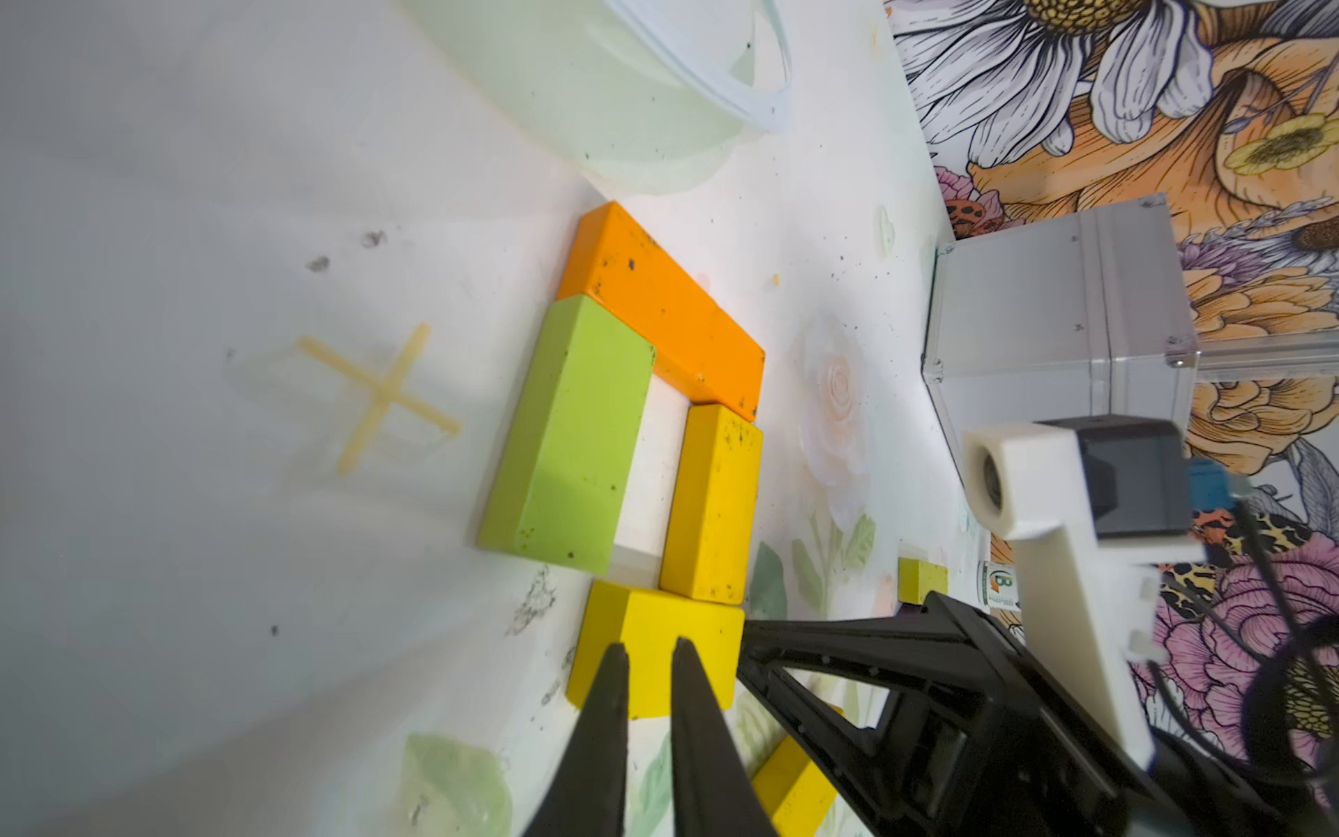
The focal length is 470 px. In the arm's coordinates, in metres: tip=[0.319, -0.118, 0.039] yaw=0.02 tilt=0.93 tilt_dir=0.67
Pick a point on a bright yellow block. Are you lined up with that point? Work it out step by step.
Bright yellow block: pixel (656, 616)
Going straight down, the gripper lands at: (549, 619)
Offset right in the picture: about 0.026 m
Offset up in the picture: about -0.003 m
Picture right, in the arm's axes = (cos(yaw), sin(yaw)) = (cos(0.02), sin(0.02)) = (1.000, 0.020)
Picture up, in the arm's axes = (-sin(yaw), cos(yaw)) = (-0.020, 1.000)
Move = offset right * picture right + offset up * picture up = 0.026 * (1.000, 0.020) + (-0.003) * (-0.020, 1.000) = (0.026, -0.002) m
Goal = tip + move = (0.319, -0.118) + (0.026, -0.002) = (0.345, -0.120) m
Length of the move = sqrt(0.026^2 + (-0.002)^2) = 0.026 m
Lined up (within 0.02 m)? 0.026 >= 0.02, so no
